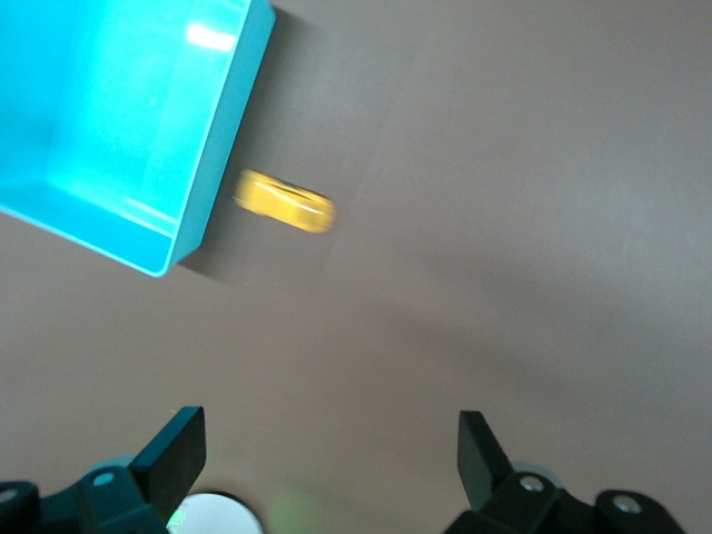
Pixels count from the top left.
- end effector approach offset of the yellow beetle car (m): 0.382
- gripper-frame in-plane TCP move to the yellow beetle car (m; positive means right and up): (-0.107, 0.124)
